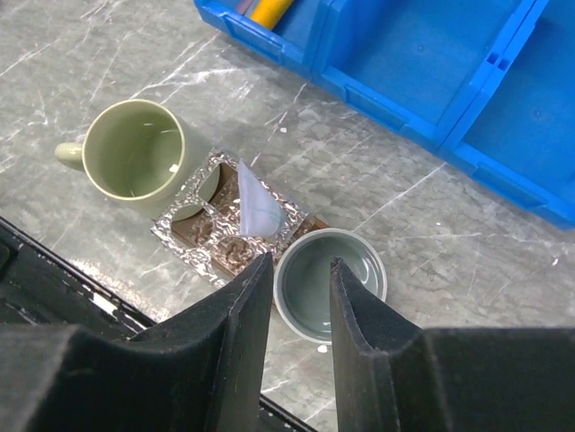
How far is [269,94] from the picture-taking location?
45.9cm

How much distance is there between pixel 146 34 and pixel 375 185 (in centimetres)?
33.6

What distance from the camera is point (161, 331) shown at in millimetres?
79

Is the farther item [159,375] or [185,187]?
[185,187]

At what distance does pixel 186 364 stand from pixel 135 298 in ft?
1.373

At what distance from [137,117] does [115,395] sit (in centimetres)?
36.4

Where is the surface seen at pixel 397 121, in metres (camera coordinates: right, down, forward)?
(0.113, -0.096, 0.391)

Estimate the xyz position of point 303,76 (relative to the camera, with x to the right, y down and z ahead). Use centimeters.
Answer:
(1.8, -15.3, 42.6)

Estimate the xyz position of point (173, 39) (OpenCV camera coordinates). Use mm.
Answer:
(-138, -216, 483)

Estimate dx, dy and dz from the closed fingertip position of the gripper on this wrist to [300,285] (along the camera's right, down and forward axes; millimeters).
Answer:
(8, 48, 223)

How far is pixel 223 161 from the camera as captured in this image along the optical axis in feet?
1.107

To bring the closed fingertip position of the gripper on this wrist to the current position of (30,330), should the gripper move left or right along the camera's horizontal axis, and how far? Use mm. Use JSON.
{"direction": "left", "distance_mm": 27}

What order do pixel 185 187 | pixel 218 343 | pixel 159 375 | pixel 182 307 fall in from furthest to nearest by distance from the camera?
1. pixel 182 307
2. pixel 185 187
3. pixel 218 343
4. pixel 159 375

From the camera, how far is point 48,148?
1.567 ft

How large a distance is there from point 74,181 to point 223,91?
0.664 ft

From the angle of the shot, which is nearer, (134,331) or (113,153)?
(113,153)

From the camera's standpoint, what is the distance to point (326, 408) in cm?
39.8

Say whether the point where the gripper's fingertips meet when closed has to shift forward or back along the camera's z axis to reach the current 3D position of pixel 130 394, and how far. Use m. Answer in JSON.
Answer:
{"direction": "back", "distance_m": 0.104}

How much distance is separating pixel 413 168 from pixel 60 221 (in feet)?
1.332

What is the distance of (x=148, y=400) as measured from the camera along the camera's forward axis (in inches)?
1.97

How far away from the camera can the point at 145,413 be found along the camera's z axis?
5.0 cm

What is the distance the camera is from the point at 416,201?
42.1 centimetres

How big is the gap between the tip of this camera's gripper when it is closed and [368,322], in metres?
0.069

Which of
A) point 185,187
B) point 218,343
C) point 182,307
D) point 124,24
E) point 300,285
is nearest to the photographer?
point 218,343

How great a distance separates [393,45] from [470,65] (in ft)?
0.302

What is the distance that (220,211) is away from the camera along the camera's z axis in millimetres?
332

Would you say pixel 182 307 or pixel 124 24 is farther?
pixel 124 24
